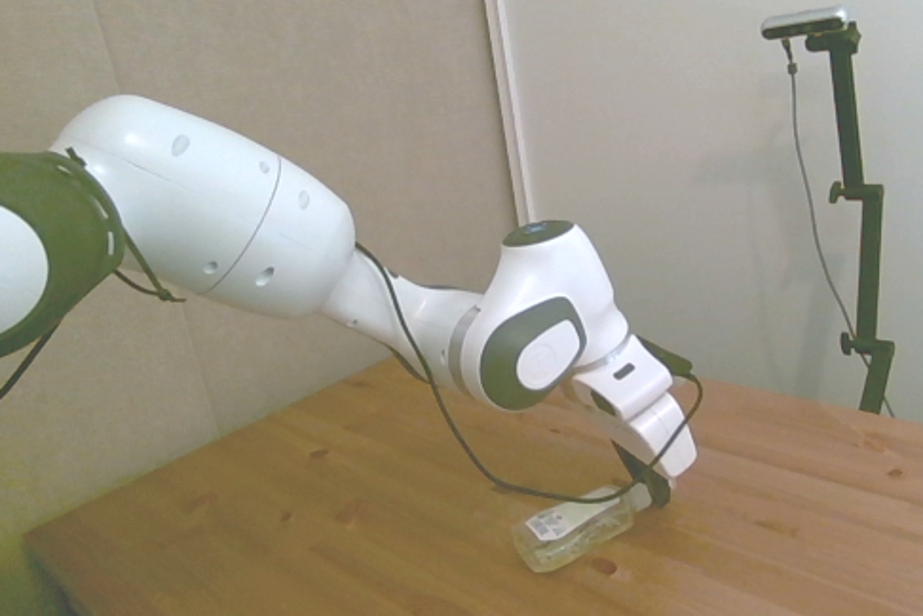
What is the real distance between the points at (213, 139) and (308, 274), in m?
0.104
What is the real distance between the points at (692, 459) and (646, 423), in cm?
6.1
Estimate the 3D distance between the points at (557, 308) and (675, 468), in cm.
19.0
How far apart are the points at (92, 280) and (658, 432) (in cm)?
46.2
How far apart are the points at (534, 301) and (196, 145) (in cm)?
29.4
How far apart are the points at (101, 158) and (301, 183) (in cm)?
11.4
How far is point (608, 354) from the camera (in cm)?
70.3
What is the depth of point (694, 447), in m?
0.698
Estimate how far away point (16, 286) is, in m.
0.358
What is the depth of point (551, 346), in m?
0.639
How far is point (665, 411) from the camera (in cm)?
68.7
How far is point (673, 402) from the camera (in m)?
0.691
